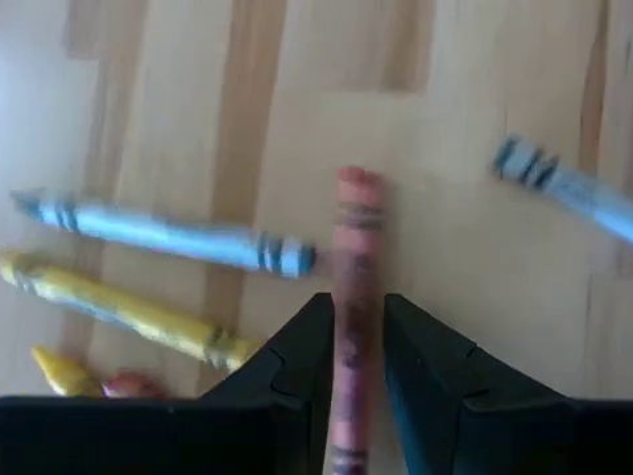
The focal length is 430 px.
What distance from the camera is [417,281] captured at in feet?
0.373

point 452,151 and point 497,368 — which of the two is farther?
point 452,151

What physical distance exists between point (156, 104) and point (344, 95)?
5.7 cm

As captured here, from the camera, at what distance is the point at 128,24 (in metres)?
0.134

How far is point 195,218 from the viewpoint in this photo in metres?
0.124

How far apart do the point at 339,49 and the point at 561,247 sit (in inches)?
3.23

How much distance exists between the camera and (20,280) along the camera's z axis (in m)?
0.127

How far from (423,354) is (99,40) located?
13.5 cm

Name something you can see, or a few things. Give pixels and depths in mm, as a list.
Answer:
- yellow crayon [124,306]: 118 mm
- reddish-pink paper-wrapped crayon [356,283]: 114 mm

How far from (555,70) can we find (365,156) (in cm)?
5.6

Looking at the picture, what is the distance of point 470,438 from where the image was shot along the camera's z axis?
0.056 metres

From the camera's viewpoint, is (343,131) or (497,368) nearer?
(497,368)

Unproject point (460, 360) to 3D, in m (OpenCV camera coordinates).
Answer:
(0.023, 0.020, 0.068)

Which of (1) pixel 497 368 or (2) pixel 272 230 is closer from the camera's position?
(1) pixel 497 368

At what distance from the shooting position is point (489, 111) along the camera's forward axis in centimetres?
11.6

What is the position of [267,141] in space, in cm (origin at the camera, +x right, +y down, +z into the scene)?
(-1.4, -2.8, 12.4)

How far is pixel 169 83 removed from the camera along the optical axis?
13.0cm

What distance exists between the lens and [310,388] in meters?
0.060
